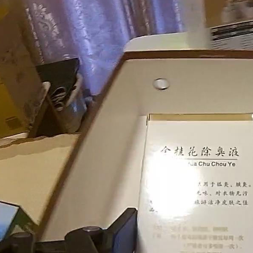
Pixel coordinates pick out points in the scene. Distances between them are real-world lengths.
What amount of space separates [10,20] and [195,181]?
43.17 inches

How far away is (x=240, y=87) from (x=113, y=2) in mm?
1258

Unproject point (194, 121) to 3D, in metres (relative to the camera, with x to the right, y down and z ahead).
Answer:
(0.035, -0.003, 0.162)

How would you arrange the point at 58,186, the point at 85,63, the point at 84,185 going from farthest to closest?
the point at 85,63
the point at 84,185
the point at 58,186

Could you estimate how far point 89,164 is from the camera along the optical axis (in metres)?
0.342

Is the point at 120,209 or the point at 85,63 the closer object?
the point at 120,209

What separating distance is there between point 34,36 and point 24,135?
2.582 feet

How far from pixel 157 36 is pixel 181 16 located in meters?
0.859

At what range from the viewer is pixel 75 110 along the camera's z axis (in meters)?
1.648

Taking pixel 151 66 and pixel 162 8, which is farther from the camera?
pixel 162 8

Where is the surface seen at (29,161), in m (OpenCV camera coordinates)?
(-0.299, 0.102, 0.934)

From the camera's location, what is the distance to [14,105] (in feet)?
3.450

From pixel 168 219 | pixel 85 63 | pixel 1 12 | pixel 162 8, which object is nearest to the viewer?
pixel 168 219

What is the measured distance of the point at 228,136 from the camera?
0.153 m

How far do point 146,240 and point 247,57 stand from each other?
32.0cm

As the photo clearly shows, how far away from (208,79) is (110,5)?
4.098ft

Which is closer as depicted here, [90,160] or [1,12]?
[90,160]

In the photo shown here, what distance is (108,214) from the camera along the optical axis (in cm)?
38.1

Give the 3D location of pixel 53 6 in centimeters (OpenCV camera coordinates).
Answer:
(-40.7, -61.9, 155.1)

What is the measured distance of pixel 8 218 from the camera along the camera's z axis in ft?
2.047

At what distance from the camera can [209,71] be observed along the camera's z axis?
415 millimetres

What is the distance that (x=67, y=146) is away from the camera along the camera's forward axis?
3.064ft

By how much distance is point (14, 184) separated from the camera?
87.6 cm
